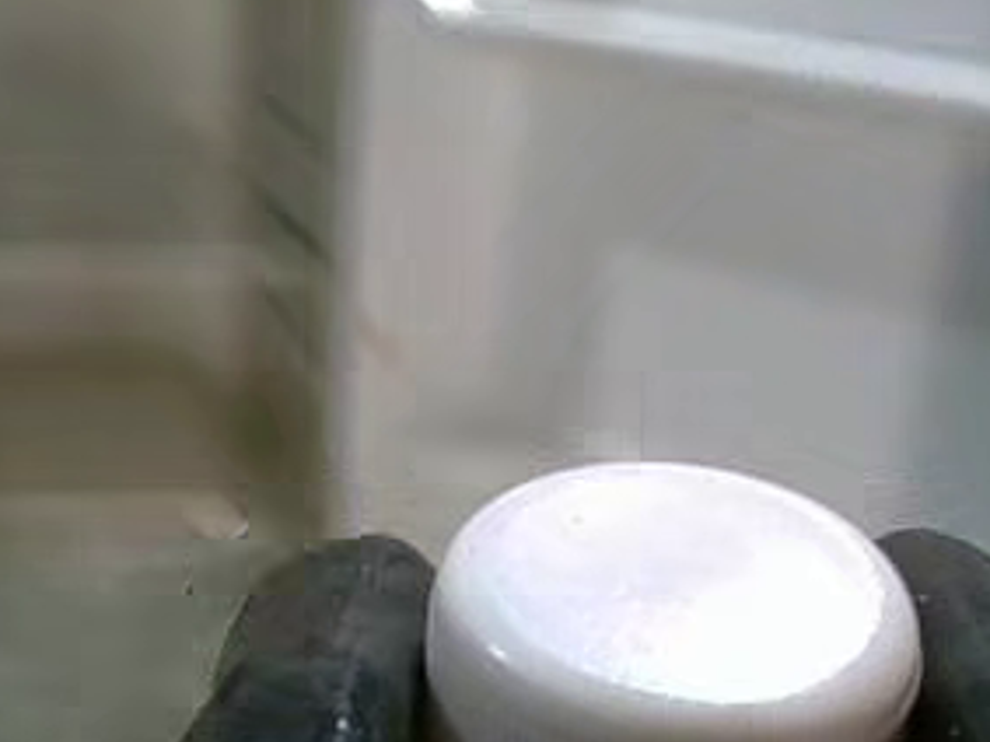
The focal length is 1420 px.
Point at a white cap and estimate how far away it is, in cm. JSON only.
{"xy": [673, 652], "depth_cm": 7.6}
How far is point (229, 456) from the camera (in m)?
0.969
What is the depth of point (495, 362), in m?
0.678
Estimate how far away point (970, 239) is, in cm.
52.8
